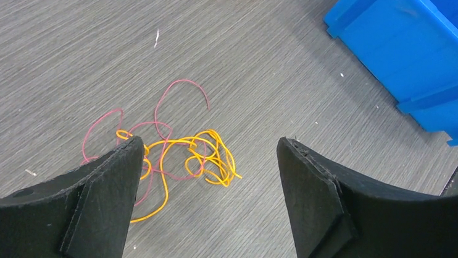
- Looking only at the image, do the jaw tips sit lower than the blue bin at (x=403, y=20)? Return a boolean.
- True.
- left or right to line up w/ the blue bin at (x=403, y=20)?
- Right.
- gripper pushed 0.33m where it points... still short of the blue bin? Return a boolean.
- False
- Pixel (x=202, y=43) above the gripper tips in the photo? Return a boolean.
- True.
